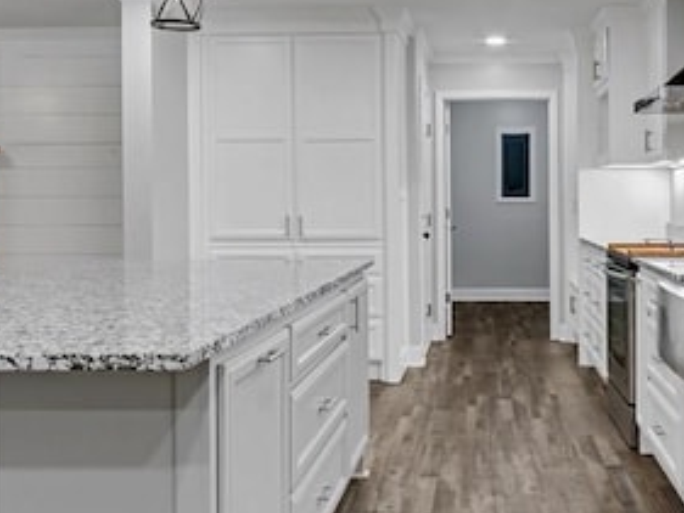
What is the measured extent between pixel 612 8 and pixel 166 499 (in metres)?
4.54

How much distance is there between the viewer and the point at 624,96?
5232 millimetres

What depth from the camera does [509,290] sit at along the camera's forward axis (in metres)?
9.78

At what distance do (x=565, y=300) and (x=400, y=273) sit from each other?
1966 millimetres

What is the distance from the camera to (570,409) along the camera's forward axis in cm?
478

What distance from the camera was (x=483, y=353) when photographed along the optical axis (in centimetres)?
665

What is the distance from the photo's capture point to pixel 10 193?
266 inches

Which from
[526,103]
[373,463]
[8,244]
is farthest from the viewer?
[526,103]

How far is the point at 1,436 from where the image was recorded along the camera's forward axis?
1765mm

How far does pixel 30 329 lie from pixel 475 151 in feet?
27.0

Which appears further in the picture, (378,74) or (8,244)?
(8,244)

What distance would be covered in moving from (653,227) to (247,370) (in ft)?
14.4

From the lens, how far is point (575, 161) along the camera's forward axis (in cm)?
672

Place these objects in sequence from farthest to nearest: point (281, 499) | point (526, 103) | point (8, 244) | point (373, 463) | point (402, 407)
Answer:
point (526, 103)
point (8, 244)
point (402, 407)
point (373, 463)
point (281, 499)

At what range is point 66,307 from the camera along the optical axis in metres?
2.25

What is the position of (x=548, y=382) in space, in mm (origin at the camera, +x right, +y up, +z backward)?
(1287, -785, -5492)

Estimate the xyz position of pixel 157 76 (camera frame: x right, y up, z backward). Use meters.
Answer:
(-1.06, 1.06, -5.42)

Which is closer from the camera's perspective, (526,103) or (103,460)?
(103,460)

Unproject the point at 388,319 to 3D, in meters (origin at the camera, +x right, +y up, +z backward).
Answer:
(0.30, -0.39, -5.64)

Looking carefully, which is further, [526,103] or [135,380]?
[526,103]

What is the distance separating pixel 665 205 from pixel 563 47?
72.4 inches

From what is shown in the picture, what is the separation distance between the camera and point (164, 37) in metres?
5.52

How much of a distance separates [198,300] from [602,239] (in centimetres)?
408
